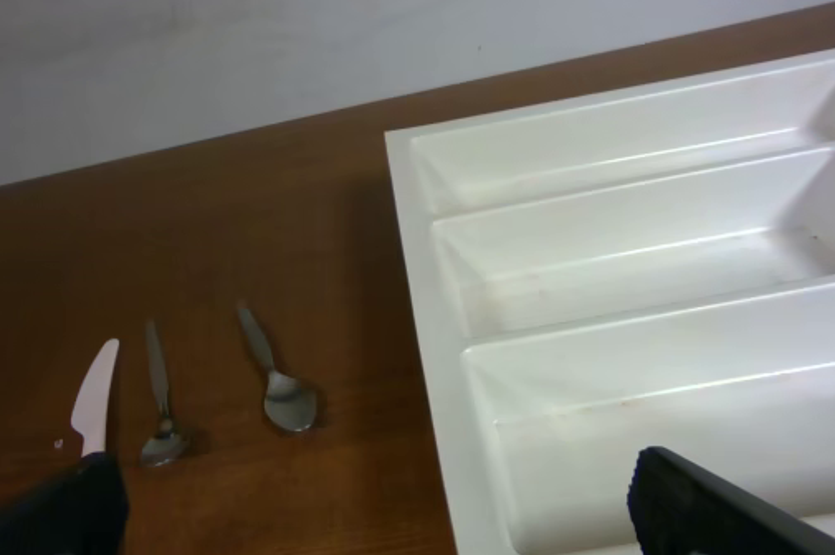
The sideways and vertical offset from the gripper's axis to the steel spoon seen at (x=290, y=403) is 5 cm left and 12 cm down.
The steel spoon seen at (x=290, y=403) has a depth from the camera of 30 cm.
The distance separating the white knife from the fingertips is 29 cm.
